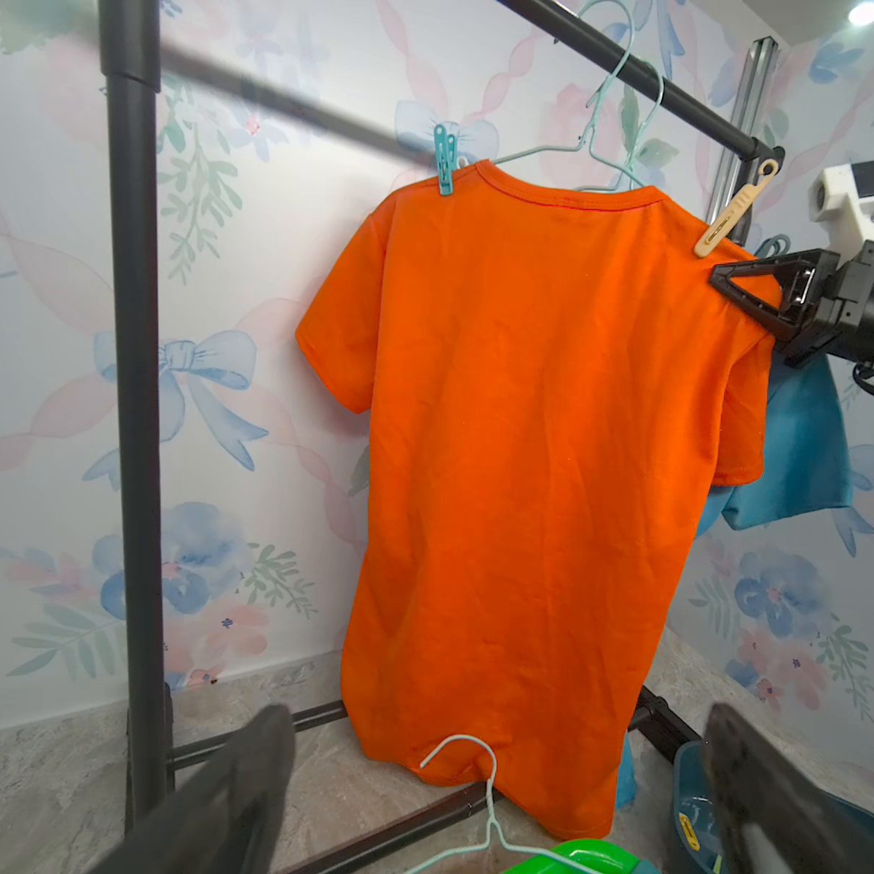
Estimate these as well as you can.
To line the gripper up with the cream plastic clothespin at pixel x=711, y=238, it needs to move 172mm right.
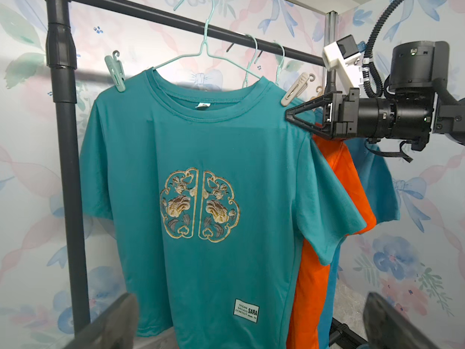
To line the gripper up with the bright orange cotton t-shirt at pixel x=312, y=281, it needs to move 108mm right.
